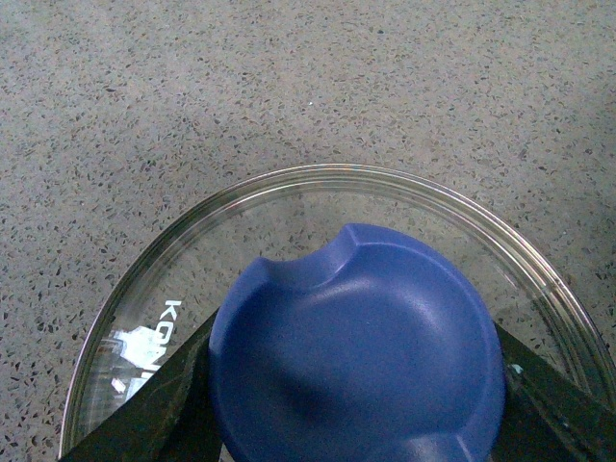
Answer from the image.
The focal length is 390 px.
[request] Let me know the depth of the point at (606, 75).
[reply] About 19.7 cm.
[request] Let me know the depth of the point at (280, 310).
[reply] About 8.6 cm.
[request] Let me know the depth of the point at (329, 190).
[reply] About 16.0 cm.
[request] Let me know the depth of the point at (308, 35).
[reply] About 21.7 cm.
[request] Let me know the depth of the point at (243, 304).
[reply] About 8.1 cm.
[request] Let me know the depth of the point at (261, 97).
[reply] About 19.2 cm.
